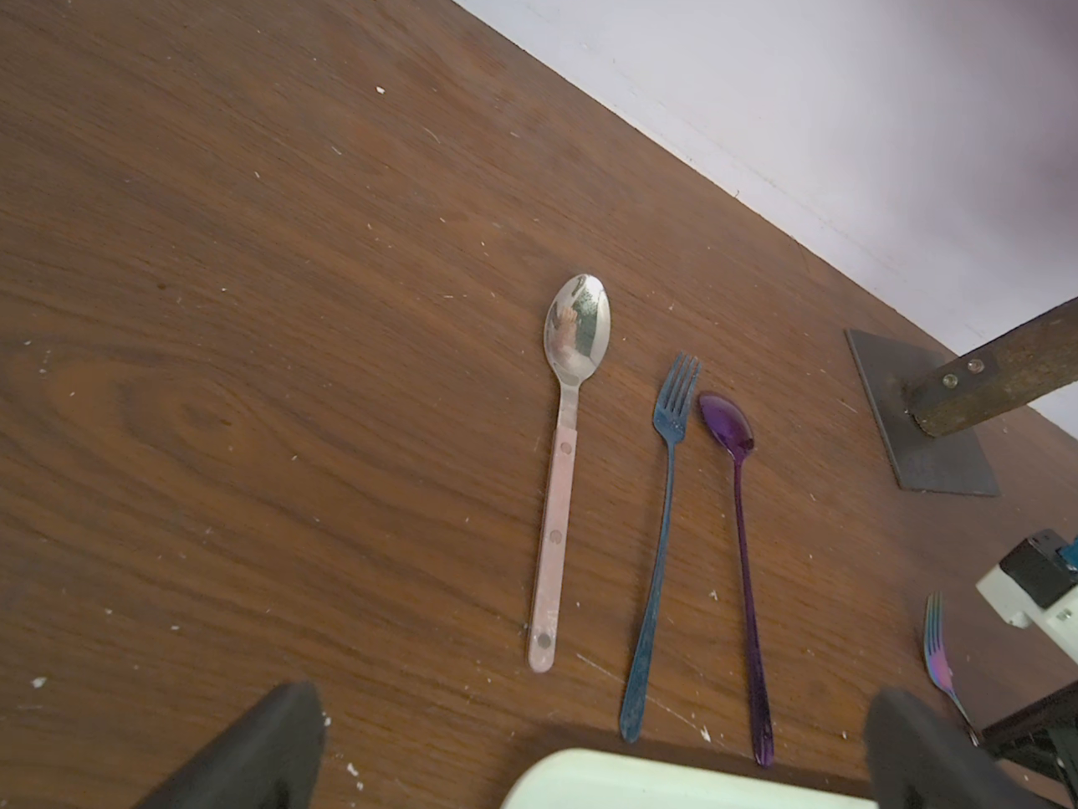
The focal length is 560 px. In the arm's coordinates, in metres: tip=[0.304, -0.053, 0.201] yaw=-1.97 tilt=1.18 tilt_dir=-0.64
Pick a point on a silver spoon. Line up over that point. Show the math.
Silver spoon: pixel (579, 312)
Going straight down, the gripper lands at: (358, 779)
Gap right in the picture: about 0.071 m
Gap up in the picture: about 0.226 m
Picture right, in the arm's axes = (cos(yaw), sin(yaw)) = (cos(-1.97), sin(-1.97)) = (-0.389, -0.921)
Picture up, in the arm's axes = (-sin(yaw), cos(yaw)) = (0.921, -0.389)
Move = gap right * picture right + gap up * picture up = 0.071 * (-0.389, -0.921) + 0.226 * (0.921, -0.389) = (0.181, -0.153) m
Goal = tip + move = (0.304, -0.053) + (0.181, -0.153) = (0.485, -0.206) m
Length of the move = sqrt(0.181^2 + (-0.153)^2) = 0.237 m
Lined up already (within 0.02 m)? 0.237 >= 0.02, so no
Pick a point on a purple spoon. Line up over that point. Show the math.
Purple spoon: pixel (723, 417)
Going straight down, the gripper lands at: (358, 779)
Gap right in the picture: about 0.192 m
Gap up in the picture: about 0.200 m
Picture right, in the arm's axes = (cos(yaw), sin(yaw)) = (cos(-1.97), sin(-1.97)) = (-0.389, -0.921)
Picture up, in the arm's axes = (-sin(yaw), cos(yaw)) = (0.921, -0.389)
Move = gap right * picture right + gap up * picture up = 0.192 * (-0.389, -0.921) + 0.200 * (0.921, -0.389) = (0.110, -0.255) m
Goal = tip + move = (0.304, -0.053) + (0.110, -0.255) = (0.414, -0.308) m
Length of the move = sqrt(0.110^2 + (-0.255)^2) = 0.278 m
Lined up already (within 0.02 m)? 0.278 >= 0.02, so no
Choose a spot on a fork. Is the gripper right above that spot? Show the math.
Fork: pixel (673, 407)
Going straight down, the gripper lands at: (358, 779)
Gap right in the picture: about 0.156 m
Gap up in the picture: about 0.201 m
Picture right, in the arm's axes = (cos(yaw), sin(yaw)) = (cos(-1.97), sin(-1.97)) = (-0.389, -0.921)
Picture up, in the arm's axes = (-sin(yaw), cos(yaw)) = (0.921, -0.389)
Move = gap right * picture right + gap up * picture up = 0.156 * (-0.389, -0.921) + 0.201 * (0.921, -0.389) = (0.124, -0.222) m
Goal = tip + move = (0.304, -0.053) + (0.124, -0.222) = (0.428, -0.275) m
Length of the move = sqrt(0.124^2 + (-0.222)^2) = 0.254 m
Lined up (within 0.02 m)? 0.254 >= 0.02, so no
